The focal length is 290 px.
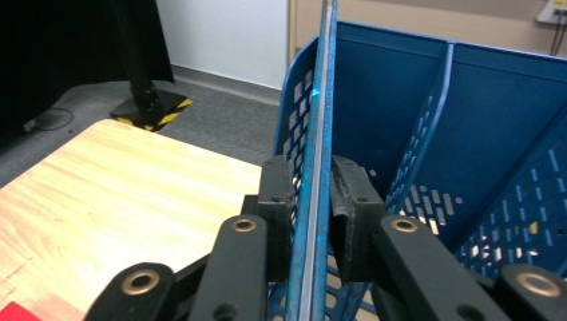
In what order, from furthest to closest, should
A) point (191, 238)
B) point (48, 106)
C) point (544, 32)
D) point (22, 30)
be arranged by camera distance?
point (48, 106) > point (22, 30) > point (544, 32) > point (191, 238)

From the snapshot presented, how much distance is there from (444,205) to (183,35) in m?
1.690

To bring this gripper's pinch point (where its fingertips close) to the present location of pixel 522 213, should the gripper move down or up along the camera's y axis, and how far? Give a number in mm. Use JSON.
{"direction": "down", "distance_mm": 28}

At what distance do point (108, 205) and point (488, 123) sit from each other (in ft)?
1.553

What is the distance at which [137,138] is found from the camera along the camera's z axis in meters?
0.535

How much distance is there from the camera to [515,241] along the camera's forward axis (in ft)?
0.647

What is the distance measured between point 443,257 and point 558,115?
8.17 inches

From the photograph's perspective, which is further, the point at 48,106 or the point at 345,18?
the point at 48,106

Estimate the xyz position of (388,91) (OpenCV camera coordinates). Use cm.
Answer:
(8.6, -5.6, 23.3)

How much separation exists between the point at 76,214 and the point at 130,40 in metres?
1.197

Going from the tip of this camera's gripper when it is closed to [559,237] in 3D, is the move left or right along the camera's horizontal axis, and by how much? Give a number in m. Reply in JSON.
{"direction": "right", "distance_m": 0.144}

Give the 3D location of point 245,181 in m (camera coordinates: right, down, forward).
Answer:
(-0.058, 0.032, 0.464)

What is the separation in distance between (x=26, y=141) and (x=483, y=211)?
1.846m

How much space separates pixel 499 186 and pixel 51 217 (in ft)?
1.787

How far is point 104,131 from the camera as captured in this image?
1.797 feet

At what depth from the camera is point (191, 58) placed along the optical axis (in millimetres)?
1715

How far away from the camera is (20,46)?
47.73 inches

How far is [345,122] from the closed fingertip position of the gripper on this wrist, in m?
0.168

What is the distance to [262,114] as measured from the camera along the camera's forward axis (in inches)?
61.92

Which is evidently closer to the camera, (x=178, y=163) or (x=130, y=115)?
(x=178, y=163)

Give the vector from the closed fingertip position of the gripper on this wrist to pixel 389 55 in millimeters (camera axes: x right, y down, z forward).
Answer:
(71, -87, 103)

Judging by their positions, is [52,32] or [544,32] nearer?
[544,32]

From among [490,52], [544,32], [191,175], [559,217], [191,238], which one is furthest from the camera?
[544,32]

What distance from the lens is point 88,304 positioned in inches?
13.05

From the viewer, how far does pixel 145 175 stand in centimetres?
47.0

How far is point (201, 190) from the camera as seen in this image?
451 mm

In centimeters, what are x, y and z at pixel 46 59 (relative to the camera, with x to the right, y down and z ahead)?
(-109.2, -47.1, 133.1)
